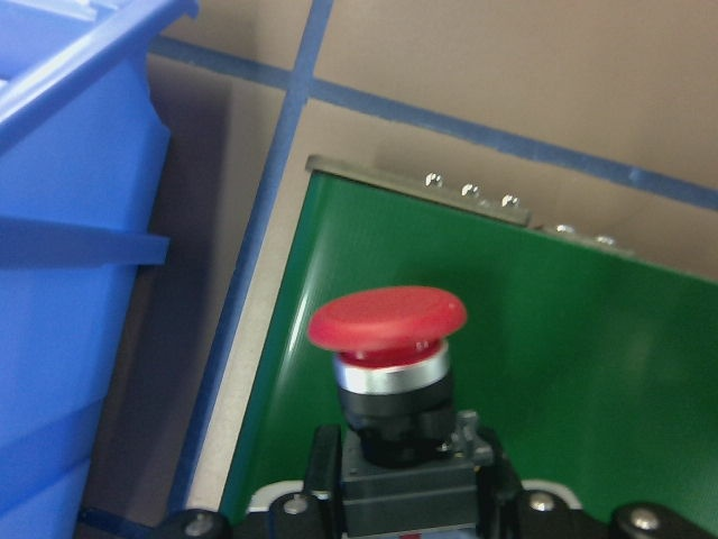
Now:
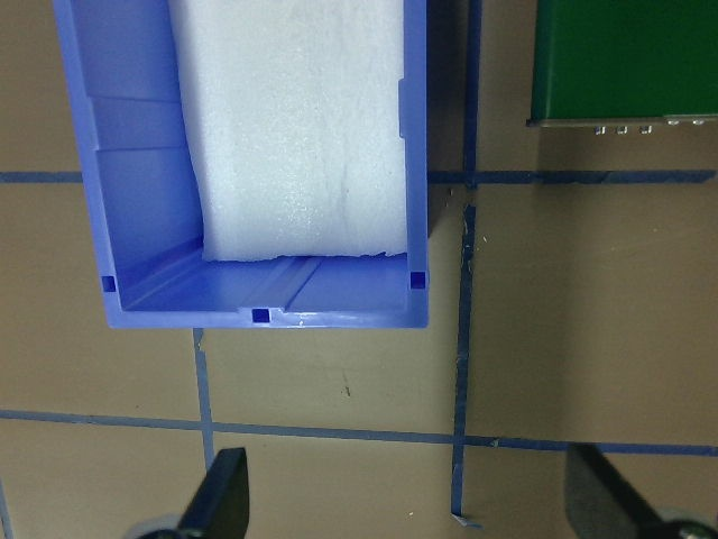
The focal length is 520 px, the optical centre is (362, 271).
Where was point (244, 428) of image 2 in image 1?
out of view
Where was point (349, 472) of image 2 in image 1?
out of view
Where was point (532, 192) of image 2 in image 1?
out of view
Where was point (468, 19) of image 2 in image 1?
[216, 322]
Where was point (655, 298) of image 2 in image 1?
out of view
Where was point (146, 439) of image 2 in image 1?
out of view
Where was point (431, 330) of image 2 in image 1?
out of view
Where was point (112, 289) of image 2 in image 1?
out of view
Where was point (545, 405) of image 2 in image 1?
out of view
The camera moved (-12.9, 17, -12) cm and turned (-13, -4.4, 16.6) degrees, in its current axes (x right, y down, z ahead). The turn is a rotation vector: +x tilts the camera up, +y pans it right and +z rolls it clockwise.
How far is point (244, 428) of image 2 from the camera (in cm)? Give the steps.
Same point in image 1: out of view, so can't triangulate
Depth by eye ≈ 49.7 cm
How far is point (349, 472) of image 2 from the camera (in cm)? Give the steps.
Same point in image 1: out of view, so can't triangulate
Depth by eye ≈ 49.6 cm
